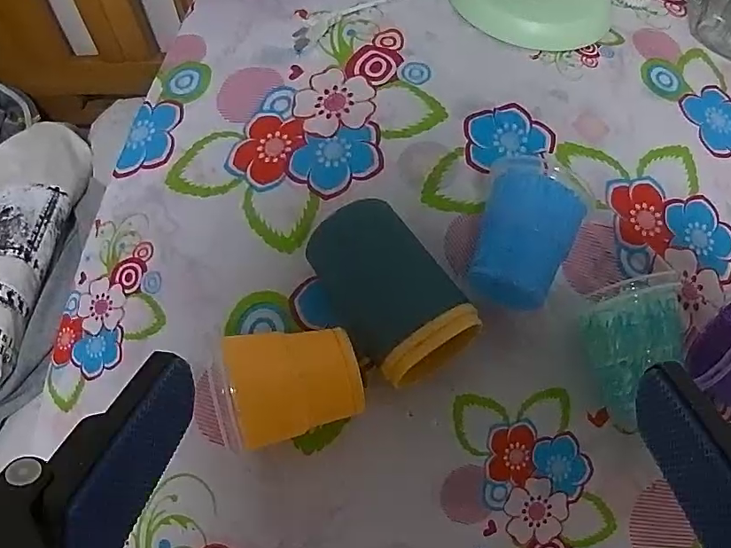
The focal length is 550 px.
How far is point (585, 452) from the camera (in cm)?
30.8
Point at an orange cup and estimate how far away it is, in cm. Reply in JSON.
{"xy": [289, 386], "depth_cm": 27.3}
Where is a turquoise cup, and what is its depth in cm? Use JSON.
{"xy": [630, 351], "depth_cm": 29.0}
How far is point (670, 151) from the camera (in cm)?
44.1
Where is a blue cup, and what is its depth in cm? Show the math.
Pixel: (524, 231)
Opposite edges: (479, 220), (573, 245)
Span in pixels = √((573 - 479)² + (245 - 220)²) = 97 px
Actual span ≈ 6.2 cm
Depth = focal length · actual span / span in pixels = 550 · 6.2 / 97 = 35.2 cm
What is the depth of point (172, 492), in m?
0.282
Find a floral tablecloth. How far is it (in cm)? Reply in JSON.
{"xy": [371, 540], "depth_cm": 27.7}
